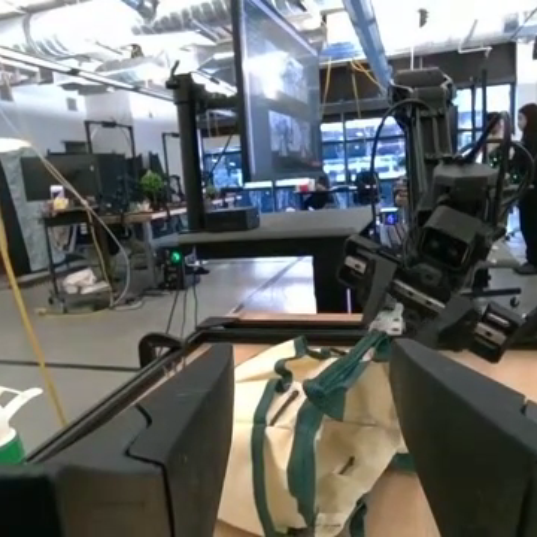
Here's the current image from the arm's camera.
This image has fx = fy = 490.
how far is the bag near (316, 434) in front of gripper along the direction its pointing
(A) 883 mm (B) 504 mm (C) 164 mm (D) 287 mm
(C) 164 mm

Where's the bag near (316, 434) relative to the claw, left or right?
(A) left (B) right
(B) right

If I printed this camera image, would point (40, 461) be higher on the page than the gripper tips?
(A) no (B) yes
(A) no

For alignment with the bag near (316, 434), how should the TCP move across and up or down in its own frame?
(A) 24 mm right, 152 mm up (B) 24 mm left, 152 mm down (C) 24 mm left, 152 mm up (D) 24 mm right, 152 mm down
(D) 24 mm right, 152 mm down

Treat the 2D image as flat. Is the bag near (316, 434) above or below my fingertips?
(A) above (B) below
(B) below

